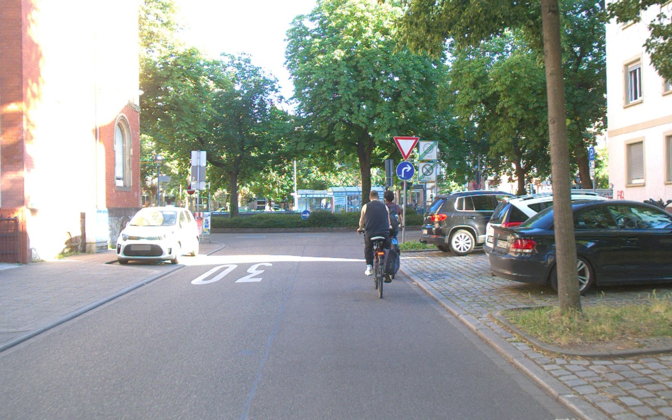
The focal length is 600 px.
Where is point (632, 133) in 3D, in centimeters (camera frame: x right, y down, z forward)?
(1170, -287, 2356)

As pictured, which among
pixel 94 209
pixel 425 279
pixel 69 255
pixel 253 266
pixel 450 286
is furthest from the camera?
pixel 94 209

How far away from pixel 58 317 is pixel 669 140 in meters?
20.7

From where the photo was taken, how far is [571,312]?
22.1 ft

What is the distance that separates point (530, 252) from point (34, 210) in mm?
12827

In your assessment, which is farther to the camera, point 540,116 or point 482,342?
point 540,116

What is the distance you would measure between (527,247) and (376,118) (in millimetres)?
24232

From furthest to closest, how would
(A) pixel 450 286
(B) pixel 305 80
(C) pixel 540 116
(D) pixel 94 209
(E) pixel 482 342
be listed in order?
(B) pixel 305 80, (C) pixel 540 116, (D) pixel 94 209, (A) pixel 450 286, (E) pixel 482 342

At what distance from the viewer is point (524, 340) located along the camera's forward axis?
21.5ft

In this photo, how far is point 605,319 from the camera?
6601 mm

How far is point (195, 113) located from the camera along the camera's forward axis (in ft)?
99.2

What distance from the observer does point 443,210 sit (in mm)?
16237

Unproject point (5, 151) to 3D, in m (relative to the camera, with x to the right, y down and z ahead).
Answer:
(-8.51, -1.43, 15.36)

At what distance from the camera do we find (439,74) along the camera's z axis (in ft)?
114

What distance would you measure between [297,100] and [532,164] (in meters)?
17.9

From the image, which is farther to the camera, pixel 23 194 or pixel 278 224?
pixel 278 224

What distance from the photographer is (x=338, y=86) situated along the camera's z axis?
32.0 meters

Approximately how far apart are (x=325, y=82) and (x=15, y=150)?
19.0 m

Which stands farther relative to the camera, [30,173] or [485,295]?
[30,173]

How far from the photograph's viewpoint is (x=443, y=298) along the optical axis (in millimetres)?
9490

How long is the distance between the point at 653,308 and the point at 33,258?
14.4 meters

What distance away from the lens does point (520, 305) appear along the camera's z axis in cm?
874

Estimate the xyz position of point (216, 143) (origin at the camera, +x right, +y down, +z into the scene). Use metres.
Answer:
(-7.27, -3.85, 36.31)
